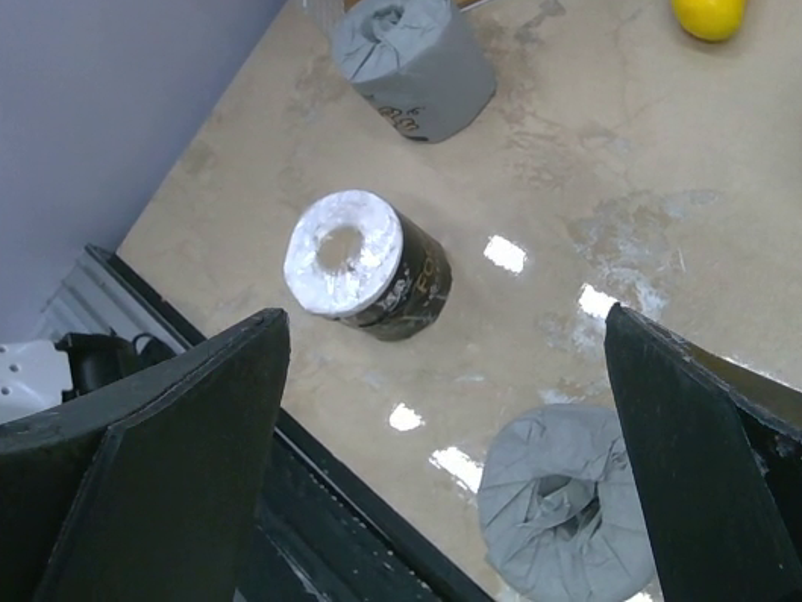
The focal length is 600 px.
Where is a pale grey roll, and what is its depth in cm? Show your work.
Location: (405, 47)
Edges: (364, 96), (468, 26)
Span in the image = sqrt((468 - 364)**2 + (96 - 26)**2) = 125 px
True span ~ 10.5 cm
Depth = focal length * true span / span in the image = 600 * 10.5 / 125 = 50.4 cm
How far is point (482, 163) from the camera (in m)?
0.54
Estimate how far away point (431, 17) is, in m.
0.47
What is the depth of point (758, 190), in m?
0.44
